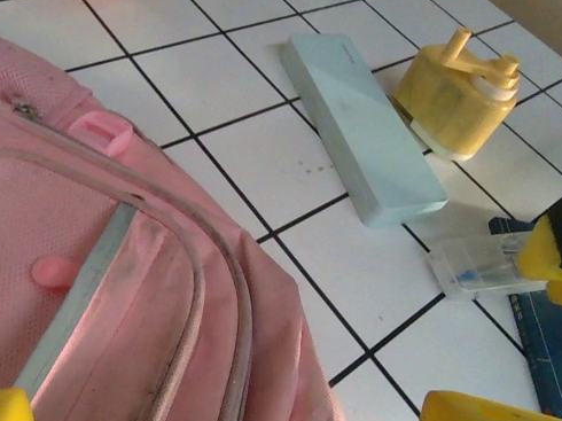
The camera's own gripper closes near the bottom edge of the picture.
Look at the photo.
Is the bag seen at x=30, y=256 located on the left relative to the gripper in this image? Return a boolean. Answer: true
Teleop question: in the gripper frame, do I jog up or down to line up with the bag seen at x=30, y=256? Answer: down
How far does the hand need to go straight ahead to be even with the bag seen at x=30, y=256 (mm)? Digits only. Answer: 113
